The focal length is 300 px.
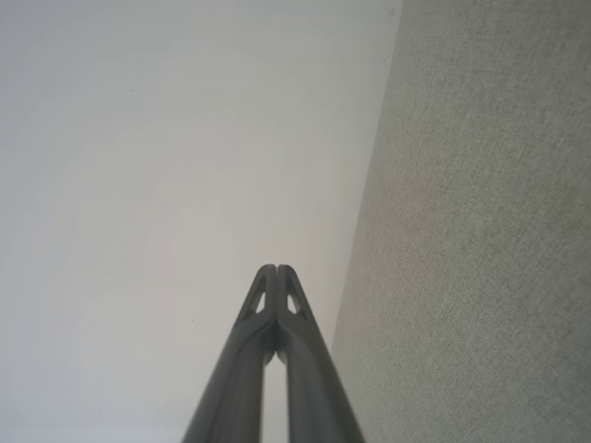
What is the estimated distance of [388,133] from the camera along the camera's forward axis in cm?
33.7

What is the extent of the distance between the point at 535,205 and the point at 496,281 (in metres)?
0.05

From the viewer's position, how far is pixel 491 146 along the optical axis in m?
0.18

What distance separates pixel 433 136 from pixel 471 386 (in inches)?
6.82

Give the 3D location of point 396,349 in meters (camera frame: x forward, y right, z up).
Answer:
(0.295, 0.095, -0.121)

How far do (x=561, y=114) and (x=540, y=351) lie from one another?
0.358 ft

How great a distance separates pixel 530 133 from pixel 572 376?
111 mm

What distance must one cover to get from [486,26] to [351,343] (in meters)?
0.40

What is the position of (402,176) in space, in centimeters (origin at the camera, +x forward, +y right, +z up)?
(29.5, 10.0, 4.2)

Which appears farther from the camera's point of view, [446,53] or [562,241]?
[446,53]

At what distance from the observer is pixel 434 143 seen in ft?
0.78

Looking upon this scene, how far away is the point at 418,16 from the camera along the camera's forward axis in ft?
0.90

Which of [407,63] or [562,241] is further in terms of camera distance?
[407,63]

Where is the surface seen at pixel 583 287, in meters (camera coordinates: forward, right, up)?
(0.129, 0.118, -0.027)

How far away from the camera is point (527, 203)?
15.4 cm

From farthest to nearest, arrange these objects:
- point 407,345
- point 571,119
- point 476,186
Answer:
1. point 407,345
2. point 476,186
3. point 571,119

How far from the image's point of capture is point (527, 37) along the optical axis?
0.15 meters

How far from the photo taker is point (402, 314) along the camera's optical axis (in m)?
0.28

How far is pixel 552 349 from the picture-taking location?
14.3 centimetres

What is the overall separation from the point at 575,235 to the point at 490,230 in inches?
1.83

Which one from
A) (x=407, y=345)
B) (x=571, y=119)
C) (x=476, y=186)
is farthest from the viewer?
(x=407, y=345)

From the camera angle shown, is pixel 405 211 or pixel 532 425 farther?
pixel 405 211

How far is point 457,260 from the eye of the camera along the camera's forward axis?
20.7 cm
